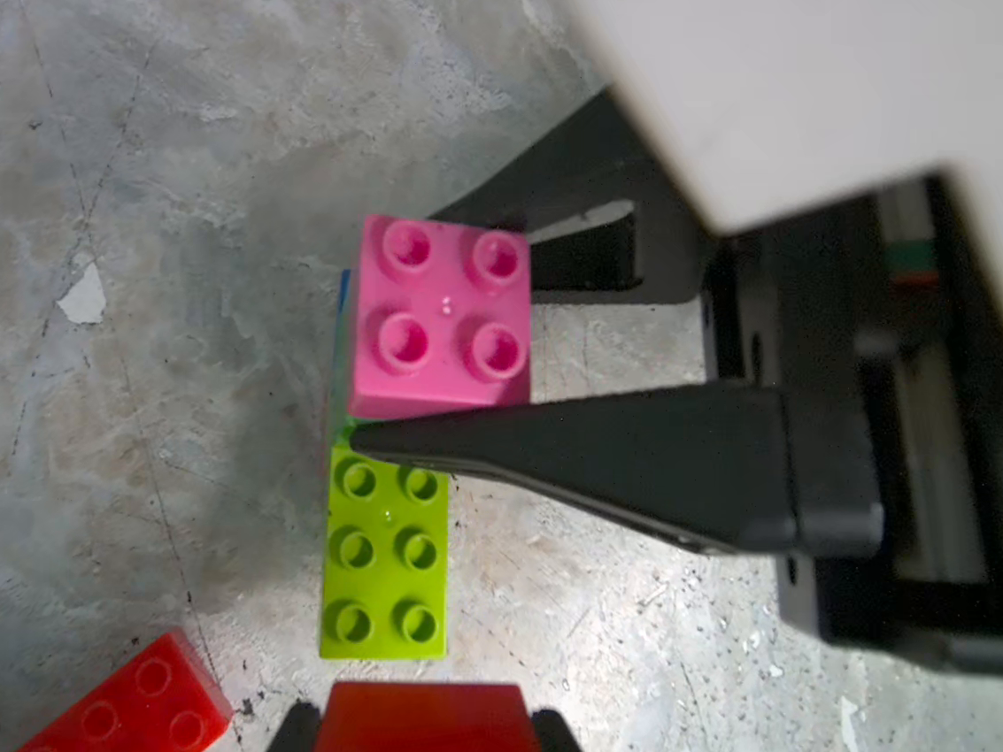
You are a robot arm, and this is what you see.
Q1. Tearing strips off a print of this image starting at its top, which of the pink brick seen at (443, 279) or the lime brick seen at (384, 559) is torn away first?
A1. The pink brick

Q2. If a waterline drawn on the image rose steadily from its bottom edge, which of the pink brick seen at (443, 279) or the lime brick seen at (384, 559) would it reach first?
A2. The lime brick

